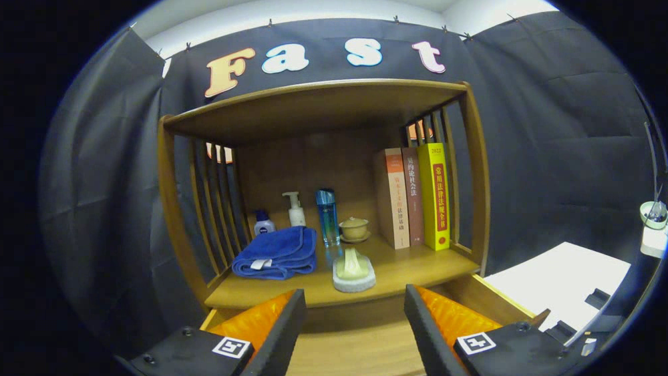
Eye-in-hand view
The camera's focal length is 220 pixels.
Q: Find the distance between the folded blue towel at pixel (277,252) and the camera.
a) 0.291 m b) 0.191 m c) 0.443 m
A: c
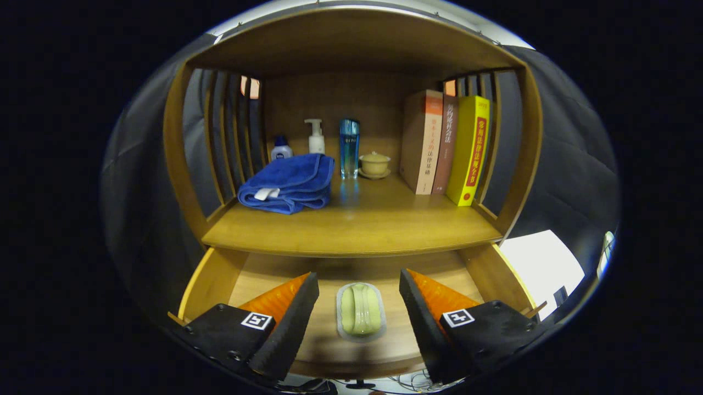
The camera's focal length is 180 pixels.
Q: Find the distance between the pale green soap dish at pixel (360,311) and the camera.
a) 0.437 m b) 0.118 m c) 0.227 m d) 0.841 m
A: c
